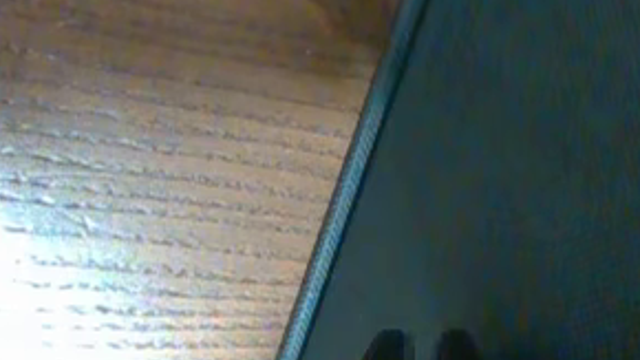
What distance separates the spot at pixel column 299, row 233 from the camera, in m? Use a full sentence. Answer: From where the picture was taken, the spot at pixel column 299, row 233 is about 0.136m away.
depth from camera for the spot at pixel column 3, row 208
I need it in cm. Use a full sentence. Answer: Seen from the camera, the spot at pixel column 3, row 208 lies at a depth of 11.4cm.
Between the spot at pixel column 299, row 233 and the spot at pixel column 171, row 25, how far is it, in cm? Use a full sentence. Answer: The Euclidean distance from the spot at pixel column 171, row 25 to the spot at pixel column 299, row 233 measures 4.5cm.
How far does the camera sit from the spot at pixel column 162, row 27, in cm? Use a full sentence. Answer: The spot at pixel column 162, row 27 has a depth from the camera of 11.2cm.
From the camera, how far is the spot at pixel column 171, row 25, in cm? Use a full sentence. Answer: The distance between the lens and the spot at pixel column 171, row 25 is 11.2cm.
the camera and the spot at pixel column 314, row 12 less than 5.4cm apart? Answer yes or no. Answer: no
